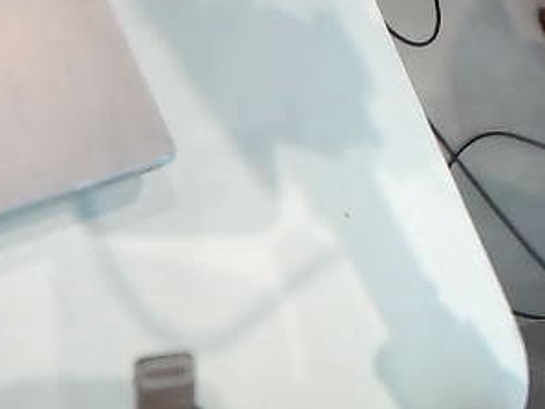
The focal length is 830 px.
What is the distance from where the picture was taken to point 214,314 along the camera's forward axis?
1.061ft

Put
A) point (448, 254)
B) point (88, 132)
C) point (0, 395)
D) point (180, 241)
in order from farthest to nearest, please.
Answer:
point (448, 254)
point (180, 241)
point (88, 132)
point (0, 395)

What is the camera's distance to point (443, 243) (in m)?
0.43

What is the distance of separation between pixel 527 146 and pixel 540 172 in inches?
2.34

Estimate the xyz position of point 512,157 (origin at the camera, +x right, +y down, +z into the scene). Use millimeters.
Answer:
(483, -92, 1702)

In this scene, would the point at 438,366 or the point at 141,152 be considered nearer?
the point at 141,152

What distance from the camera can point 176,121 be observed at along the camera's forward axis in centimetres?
34.4

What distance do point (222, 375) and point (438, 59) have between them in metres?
1.42

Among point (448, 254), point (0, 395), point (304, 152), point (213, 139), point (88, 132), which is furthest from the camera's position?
point (448, 254)

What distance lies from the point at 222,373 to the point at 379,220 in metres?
0.13

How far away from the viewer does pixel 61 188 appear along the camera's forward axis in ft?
0.91

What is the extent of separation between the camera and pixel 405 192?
42.9 centimetres

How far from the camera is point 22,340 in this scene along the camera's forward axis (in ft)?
0.88

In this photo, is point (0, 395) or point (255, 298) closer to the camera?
point (0, 395)

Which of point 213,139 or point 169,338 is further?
point 213,139

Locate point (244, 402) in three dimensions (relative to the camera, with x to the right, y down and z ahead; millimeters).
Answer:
(-11, 77, 318)

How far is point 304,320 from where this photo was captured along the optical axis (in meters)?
0.35

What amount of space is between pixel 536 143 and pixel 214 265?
5.156 feet

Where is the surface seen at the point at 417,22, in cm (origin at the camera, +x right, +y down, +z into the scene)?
(28.2, -35.1, 166.7)

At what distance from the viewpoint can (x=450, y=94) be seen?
1636 mm

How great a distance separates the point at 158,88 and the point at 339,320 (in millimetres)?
127

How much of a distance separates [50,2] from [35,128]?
5.0 cm

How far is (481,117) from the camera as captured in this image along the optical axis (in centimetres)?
167.8
